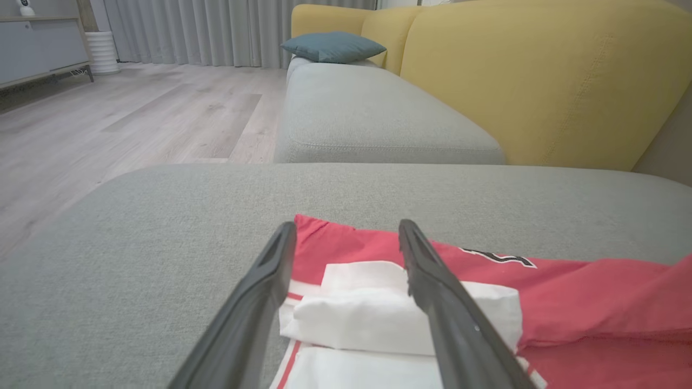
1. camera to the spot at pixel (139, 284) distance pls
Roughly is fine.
Roughly 20cm.
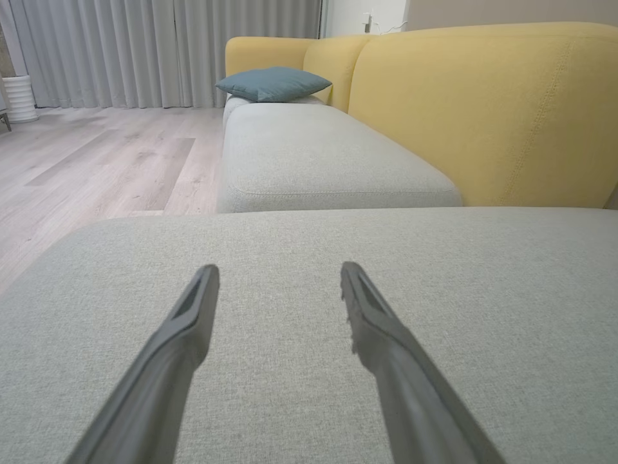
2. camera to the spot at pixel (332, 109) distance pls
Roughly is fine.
Roughly 149cm.
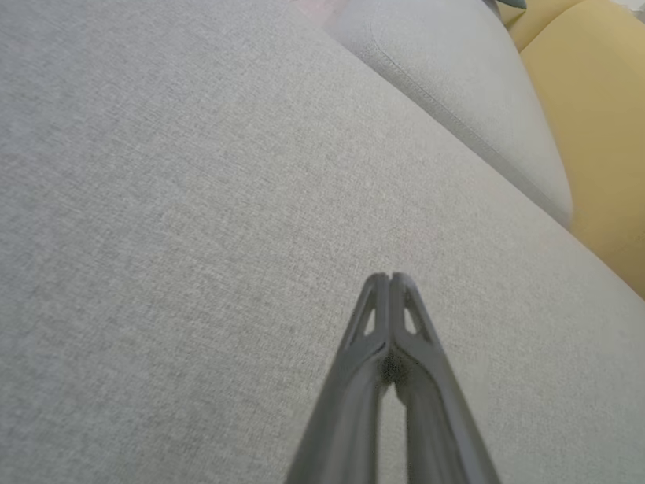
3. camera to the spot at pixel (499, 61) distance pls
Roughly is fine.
Roughly 85cm.
